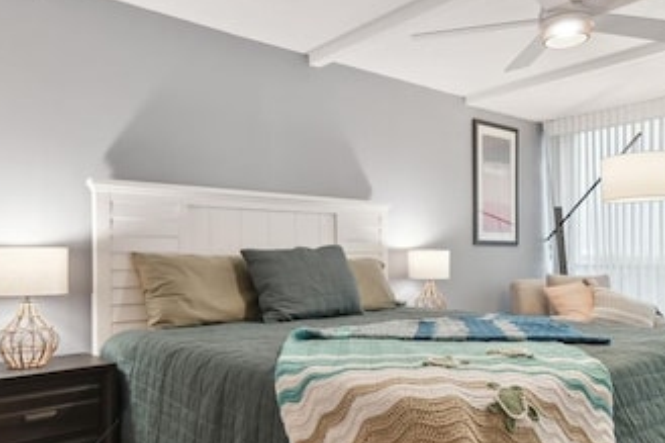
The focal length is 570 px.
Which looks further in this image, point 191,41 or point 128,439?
point 191,41

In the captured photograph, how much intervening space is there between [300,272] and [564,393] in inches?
74.8

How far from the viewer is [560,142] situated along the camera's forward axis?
210 inches

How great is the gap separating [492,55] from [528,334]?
2386 millimetres

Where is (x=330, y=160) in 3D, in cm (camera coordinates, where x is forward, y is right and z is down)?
(401, 0, -41)

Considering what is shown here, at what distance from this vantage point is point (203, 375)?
195 cm

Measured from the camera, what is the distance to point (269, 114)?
12.2ft

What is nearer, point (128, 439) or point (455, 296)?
point (128, 439)

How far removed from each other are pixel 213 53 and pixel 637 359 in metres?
2.84

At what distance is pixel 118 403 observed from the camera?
2571 mm

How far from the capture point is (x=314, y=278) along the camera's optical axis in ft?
10.1

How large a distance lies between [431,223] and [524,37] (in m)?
1.63

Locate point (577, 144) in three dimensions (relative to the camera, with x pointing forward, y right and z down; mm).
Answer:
(5209, 2315, -717)

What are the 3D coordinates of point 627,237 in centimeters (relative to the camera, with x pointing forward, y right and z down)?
(478, 260, 14)

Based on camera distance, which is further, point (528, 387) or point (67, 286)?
point (67, 286)

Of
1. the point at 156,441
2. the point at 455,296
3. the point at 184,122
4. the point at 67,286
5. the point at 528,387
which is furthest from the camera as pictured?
the point at 455,296

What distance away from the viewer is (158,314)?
2779 millimetres

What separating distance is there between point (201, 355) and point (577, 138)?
4389mm

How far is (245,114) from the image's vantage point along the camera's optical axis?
363 centimetres

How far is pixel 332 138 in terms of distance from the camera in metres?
4.03

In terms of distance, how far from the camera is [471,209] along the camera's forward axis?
4.86m

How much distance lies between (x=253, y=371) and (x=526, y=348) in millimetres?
869

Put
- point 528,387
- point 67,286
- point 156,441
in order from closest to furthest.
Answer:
point 528,387, point 156,441, point 67,286
